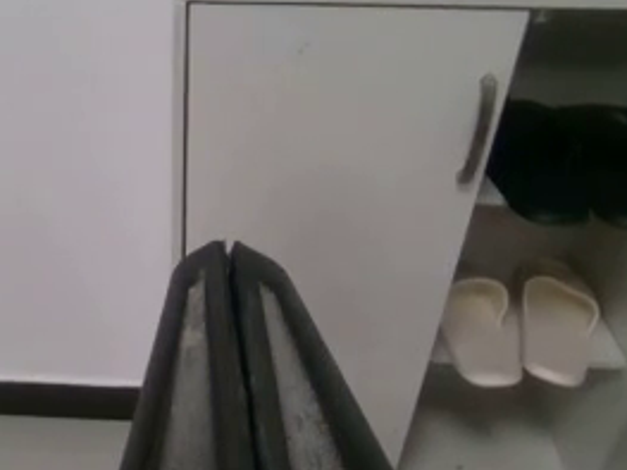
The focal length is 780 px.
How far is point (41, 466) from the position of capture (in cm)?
121.5

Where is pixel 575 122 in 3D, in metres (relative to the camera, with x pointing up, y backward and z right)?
(0.123, -0.964, 0.288)

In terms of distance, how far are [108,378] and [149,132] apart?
47.0cm

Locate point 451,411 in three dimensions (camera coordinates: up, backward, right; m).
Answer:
(-0.270, -1.226, 0.204)

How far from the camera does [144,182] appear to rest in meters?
1.059

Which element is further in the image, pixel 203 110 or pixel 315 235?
pixel 315 235

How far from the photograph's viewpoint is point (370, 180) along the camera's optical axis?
0.739 meters

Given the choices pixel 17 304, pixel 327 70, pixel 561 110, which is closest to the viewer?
pixel 327 70

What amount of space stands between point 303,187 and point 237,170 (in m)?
0.064

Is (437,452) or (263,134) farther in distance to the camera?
(437,452)

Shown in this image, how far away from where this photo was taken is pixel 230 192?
0.723 metres

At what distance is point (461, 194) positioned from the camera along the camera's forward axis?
75.9 centimetres

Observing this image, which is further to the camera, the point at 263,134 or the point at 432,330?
the point at 432,330

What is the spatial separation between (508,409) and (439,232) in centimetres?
55.8

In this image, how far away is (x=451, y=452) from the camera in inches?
46.15

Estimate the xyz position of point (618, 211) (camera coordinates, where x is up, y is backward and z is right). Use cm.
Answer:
(2.1, -84.1, 29.3)

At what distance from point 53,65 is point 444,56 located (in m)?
0.508

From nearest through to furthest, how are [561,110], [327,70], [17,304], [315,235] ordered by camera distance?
[327,70], [315,235], [561,110], [17,304]

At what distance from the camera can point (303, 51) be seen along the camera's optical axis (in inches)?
25.77

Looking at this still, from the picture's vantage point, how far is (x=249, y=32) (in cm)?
63.7

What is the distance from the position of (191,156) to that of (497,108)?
260 millimetres

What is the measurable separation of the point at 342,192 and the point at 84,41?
410 millimetres

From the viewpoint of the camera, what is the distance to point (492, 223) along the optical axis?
3.718ft
